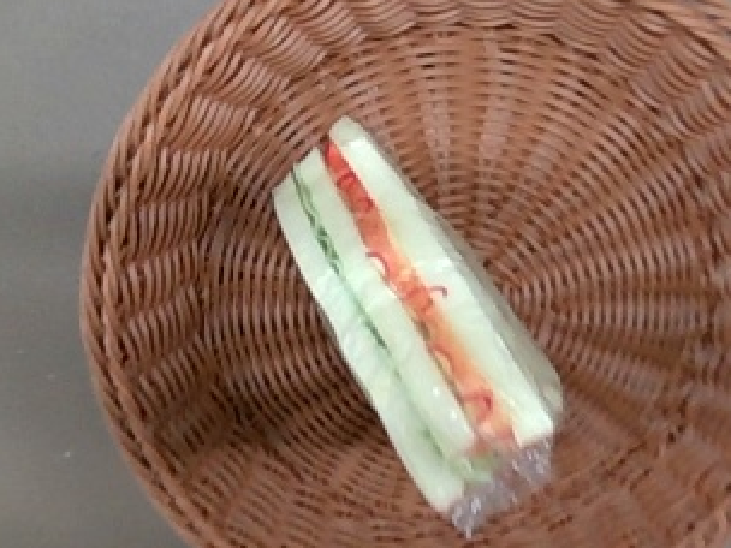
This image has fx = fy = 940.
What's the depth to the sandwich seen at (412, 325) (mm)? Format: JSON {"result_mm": 313}
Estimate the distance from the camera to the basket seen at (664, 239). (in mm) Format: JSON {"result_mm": 390}
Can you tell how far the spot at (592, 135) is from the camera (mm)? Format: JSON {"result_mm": 380}
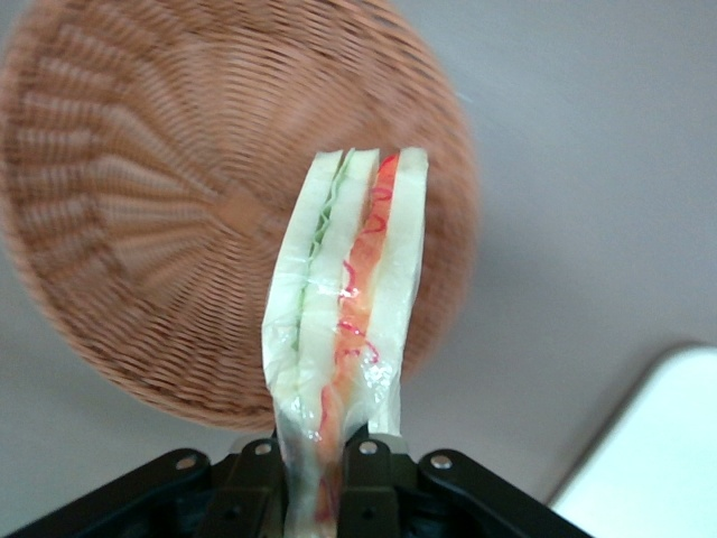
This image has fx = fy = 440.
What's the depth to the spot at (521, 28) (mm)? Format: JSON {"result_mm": 255}
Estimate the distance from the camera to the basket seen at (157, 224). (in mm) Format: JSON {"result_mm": 306}
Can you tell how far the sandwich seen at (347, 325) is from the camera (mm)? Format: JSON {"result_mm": 133}
